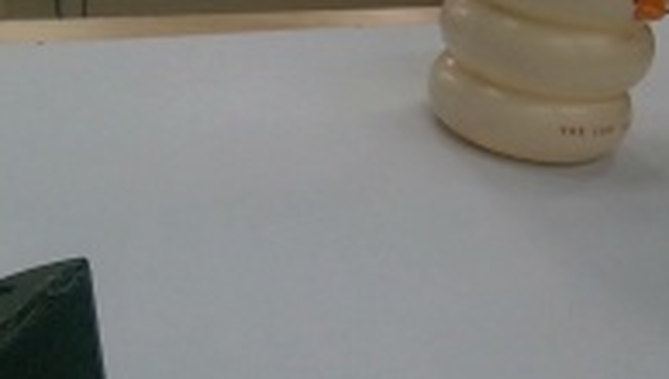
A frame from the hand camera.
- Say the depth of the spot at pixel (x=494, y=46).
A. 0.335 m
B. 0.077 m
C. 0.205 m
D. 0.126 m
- A
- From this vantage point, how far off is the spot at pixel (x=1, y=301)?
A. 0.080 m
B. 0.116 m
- A
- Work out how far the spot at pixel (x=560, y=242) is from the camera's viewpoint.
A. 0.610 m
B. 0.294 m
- B
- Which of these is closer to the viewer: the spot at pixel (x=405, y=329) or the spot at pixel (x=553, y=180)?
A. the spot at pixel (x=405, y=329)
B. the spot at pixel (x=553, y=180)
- A
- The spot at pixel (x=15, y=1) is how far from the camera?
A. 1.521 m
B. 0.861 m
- A
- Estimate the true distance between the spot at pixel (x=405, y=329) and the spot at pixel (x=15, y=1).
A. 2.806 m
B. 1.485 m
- B
